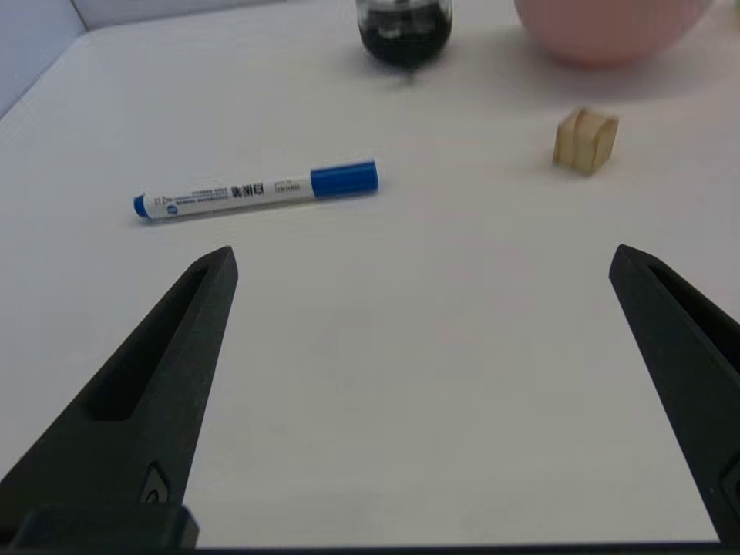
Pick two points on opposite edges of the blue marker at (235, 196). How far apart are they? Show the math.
Physical size ≈ 14.4 cm
Endpoints: (136, 211), (377, 176)
Size in the image = √((377 − 136)² + (211 − 176)²) = 244 px
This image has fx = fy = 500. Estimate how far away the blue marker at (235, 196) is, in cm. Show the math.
Distance from the camera = focal length × physical size ÷ size in the image = 500 × 14.4 ÷ 244 = 29.5 cm
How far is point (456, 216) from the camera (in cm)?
27.1
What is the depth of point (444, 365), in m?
0.206
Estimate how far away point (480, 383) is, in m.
0.198
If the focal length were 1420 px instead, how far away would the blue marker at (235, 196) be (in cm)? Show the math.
Distance from the camera = focal length × physical size ÷ size in the image = 1420 × 14.4 ÷ 244 = 83.8 cm
